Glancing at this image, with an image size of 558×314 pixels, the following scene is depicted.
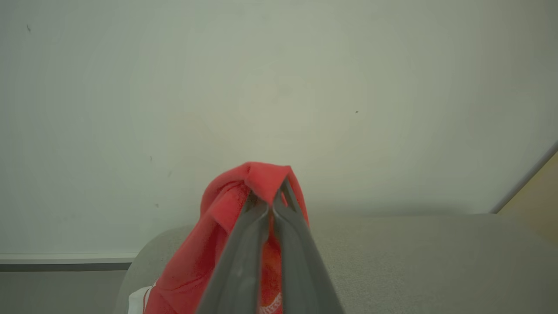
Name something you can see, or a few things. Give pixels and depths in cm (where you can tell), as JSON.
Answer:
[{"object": "clothing", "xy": [218, 249]}, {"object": "seat", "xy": [414, 257], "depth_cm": 33.2}]

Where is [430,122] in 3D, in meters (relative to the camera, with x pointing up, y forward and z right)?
(0.104, 0.415, 0.305)

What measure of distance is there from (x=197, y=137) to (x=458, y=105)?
19.94 inches

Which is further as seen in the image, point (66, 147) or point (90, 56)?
point (66, 147)

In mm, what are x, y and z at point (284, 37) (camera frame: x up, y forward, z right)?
(200, 303, 9)

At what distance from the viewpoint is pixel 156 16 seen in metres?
0.270

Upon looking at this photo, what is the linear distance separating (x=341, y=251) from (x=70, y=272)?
0.655 metres

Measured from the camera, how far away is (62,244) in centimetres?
50.4

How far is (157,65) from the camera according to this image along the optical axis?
12.03 inches

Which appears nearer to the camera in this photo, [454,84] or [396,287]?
[396,287]

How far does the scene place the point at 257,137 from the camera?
397 mm

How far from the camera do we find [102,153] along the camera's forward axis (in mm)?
377

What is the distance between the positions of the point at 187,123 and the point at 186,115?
0.044 feet

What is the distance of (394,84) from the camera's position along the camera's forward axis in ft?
1.190

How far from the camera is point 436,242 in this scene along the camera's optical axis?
0.369 m

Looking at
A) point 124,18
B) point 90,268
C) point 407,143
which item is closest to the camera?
point 124,18

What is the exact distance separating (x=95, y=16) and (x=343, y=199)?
554mm

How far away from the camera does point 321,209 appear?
545 millimetres
